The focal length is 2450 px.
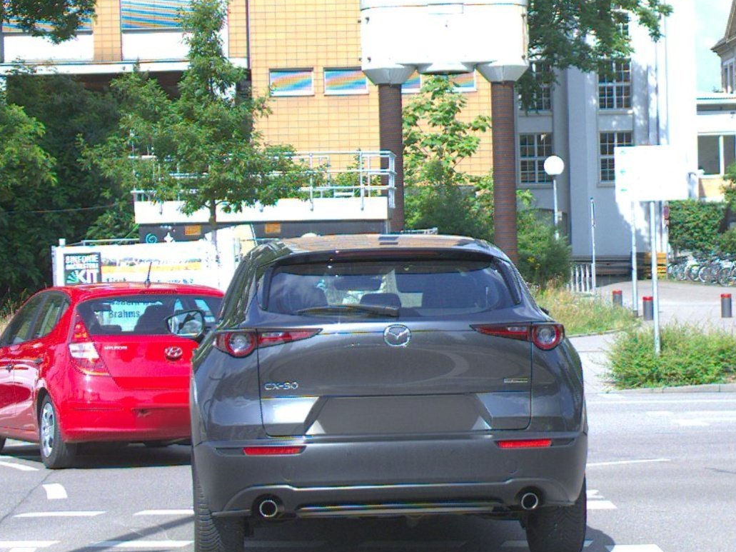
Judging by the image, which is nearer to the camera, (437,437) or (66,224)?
(437,437)

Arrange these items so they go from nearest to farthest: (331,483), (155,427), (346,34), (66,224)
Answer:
(331,483) < (155,427) < (66,224) < (346,34)

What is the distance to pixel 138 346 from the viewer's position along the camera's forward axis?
18.5 m

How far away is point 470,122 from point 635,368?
28.3 meters

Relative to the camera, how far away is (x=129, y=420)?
724 inches

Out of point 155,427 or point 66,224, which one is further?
point 66,224

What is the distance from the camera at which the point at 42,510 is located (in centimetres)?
1497

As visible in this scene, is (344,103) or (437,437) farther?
(344,103)

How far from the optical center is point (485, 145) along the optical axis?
60359mm

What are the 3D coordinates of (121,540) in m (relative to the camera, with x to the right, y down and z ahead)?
(-1.27, 1.36, 12.64)

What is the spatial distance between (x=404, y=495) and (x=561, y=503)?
962mm

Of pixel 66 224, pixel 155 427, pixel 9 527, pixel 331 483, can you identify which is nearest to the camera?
pixel 331 483

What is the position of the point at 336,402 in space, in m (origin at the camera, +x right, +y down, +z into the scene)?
(-0.13, 0.53, 10.27)

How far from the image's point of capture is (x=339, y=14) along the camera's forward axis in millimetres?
73306

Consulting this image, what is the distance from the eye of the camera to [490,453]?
10.3 metres

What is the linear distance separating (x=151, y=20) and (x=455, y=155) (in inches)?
604

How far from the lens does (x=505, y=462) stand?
1024 cm

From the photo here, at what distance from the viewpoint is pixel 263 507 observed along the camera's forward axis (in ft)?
33.7

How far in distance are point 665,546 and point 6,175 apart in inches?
1436

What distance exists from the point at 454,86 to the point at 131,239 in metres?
11.3

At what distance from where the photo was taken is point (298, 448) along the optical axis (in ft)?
33.7

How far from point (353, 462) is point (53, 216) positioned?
43.7 meters

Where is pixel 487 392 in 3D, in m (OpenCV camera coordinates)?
(0.51, 0.49, 10.33)
